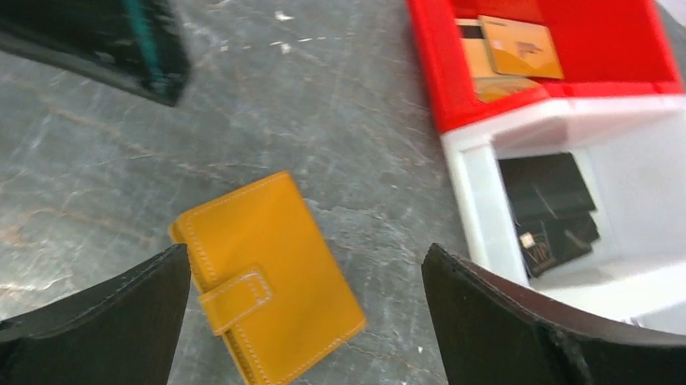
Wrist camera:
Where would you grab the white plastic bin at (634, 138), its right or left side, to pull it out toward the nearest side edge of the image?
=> right
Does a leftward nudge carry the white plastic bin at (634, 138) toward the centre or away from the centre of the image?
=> toward the centre
